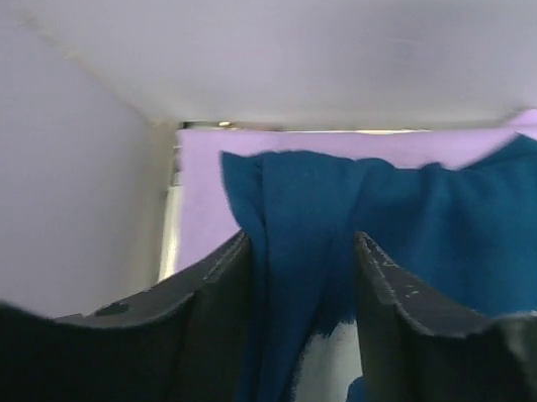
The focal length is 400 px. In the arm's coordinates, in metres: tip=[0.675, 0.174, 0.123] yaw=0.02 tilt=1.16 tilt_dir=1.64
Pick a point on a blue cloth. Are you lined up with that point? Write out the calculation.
Blue cloth: pixel (533, 227)
Going straight down, the gripper lands at: (311, 246)
Offset right in the picture ≈ 0.103 m
Offset up in the picture ≈ 0.012 m
Picture right, in the arm's axes = (cos(yaw), sin(yaw)) = (cos(0.02), sin(0.02)) = (1.000, 0.020)
Picture up, in the arm's axes = (-sin(yaw), cos(yaw)) = (-0.020, 1.000)
Move = offset right × picture right + offset up × picture up = 0.103 × (1.000, 0.020) + 0.012 × (-0.020, 1.000) = (0.103, 0.014) m
Goal = tip + move = (0.675, 0.174) + (0.103, 0.014) = (0.778, 0.188) m
Length of the move = √(0.103² + 0.014²) = 0.104 m
Lined up (within 0.02 m)? 0.104 ≥ 0.02, so no
